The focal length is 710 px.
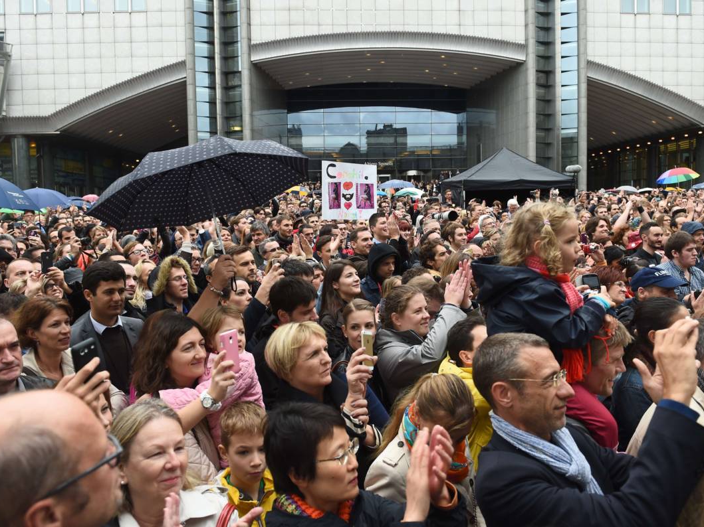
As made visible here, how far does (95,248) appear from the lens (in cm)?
993

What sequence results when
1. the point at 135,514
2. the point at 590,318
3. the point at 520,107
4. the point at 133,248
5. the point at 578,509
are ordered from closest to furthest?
the point at 578,509
the point at 135,514
the point at 590,318
the point at 133,248
the point at 520,107

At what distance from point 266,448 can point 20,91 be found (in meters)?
44.7

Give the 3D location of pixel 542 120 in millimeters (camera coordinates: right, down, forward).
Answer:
(11037, -8316, 41124)

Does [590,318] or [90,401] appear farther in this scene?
[590,318]

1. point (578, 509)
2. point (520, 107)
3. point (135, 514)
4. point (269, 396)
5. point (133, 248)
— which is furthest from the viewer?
point (520, 107)

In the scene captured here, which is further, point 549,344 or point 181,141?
point 181,141

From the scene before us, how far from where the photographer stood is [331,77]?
45.0 meters

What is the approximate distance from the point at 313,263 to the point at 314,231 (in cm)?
471

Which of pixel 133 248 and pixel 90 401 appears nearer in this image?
pixel 90 401

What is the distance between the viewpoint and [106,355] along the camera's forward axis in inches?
206

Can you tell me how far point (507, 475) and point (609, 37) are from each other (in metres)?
44.0

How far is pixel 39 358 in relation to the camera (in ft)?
15.1

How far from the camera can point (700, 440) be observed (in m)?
2.11

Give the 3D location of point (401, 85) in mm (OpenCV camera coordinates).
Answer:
(3358, -11973, 47808)

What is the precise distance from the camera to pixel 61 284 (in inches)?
246

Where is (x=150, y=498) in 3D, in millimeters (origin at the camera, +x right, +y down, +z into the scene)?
(-769, 900, 2722)

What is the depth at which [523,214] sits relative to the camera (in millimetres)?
3747

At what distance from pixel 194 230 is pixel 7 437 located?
35.0 ft

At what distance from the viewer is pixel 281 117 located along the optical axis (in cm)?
4665

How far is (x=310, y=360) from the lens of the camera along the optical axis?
3.92 m

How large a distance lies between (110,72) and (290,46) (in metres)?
10.8

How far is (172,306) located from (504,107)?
132 feet
